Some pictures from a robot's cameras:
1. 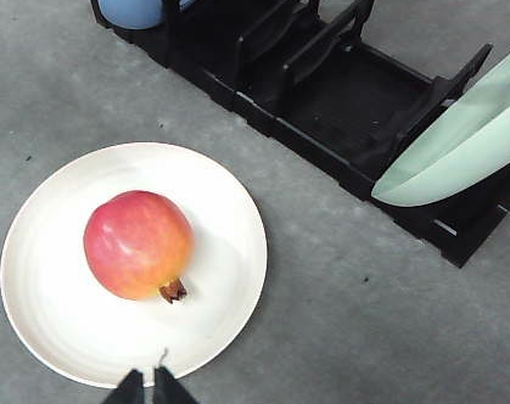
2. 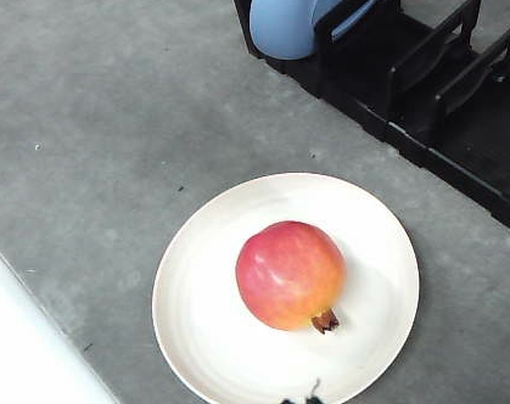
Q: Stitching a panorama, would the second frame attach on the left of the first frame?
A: yes
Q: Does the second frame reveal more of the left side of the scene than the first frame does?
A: yes
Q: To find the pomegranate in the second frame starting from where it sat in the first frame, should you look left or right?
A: right
